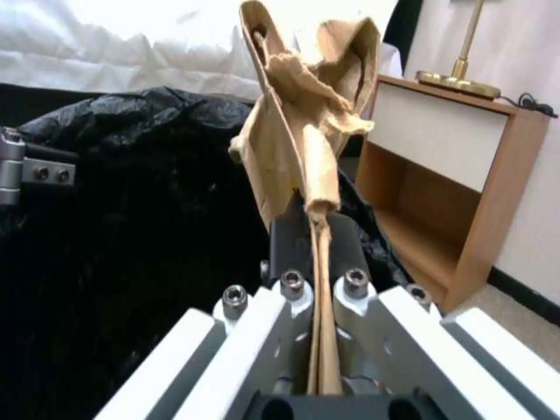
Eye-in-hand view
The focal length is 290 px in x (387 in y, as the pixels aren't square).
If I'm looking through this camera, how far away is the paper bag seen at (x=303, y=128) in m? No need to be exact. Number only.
0.12
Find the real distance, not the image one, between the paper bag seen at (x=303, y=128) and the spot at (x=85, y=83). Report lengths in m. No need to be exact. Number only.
0.55
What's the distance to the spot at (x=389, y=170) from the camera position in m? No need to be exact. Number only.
1.09
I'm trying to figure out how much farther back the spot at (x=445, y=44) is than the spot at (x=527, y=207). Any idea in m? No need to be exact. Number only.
0.17
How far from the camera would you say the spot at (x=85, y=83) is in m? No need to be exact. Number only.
0.51
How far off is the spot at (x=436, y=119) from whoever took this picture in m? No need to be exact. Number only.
0.78
